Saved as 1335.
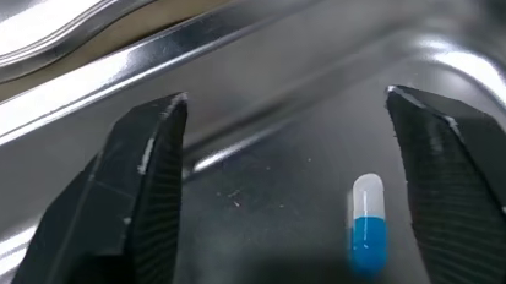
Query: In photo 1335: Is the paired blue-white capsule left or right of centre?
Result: Right
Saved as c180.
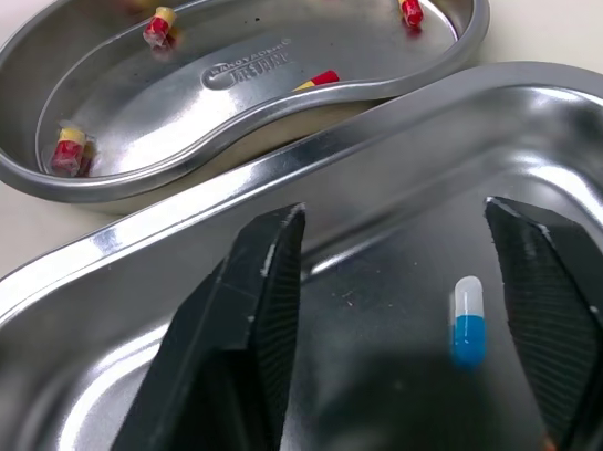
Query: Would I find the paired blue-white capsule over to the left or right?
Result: Right
